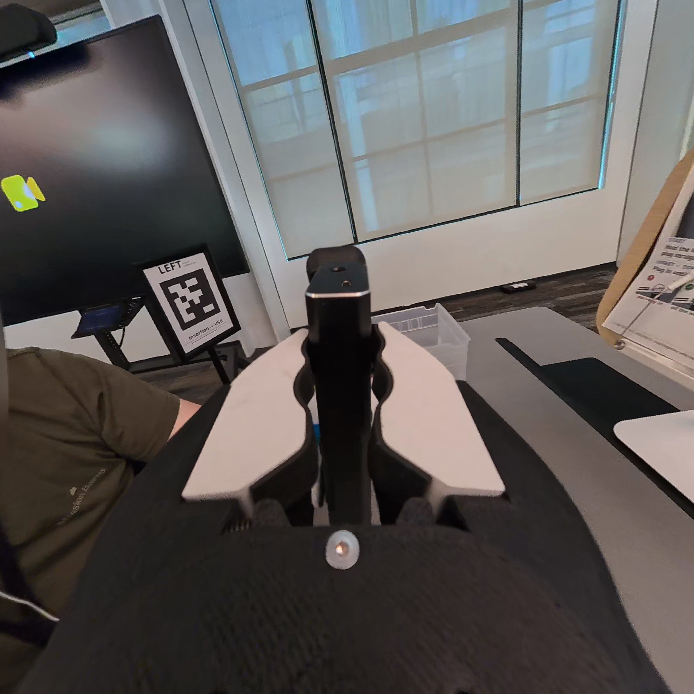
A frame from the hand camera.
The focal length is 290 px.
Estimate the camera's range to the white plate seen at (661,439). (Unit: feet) 1.2 ft
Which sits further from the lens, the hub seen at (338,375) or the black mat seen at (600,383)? The black mat
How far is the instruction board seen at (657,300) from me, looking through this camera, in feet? 1.0 ft
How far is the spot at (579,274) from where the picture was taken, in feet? 9.5 ft
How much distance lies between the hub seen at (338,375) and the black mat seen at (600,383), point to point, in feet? 1.8 ft
